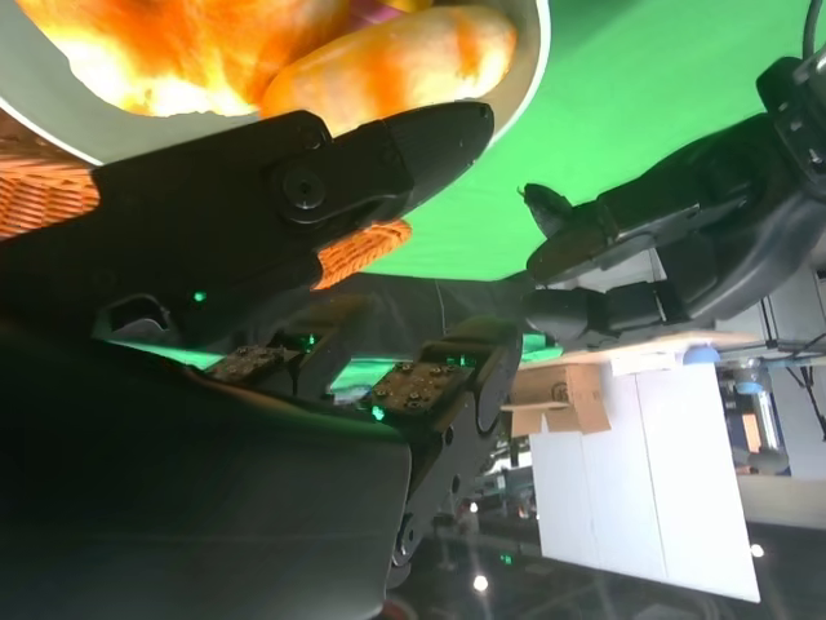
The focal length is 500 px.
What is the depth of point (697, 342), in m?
2.029
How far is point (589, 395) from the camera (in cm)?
253.3
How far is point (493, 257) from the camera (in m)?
0.742
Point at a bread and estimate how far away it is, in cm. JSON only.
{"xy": [387, 58], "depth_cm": 16.0}
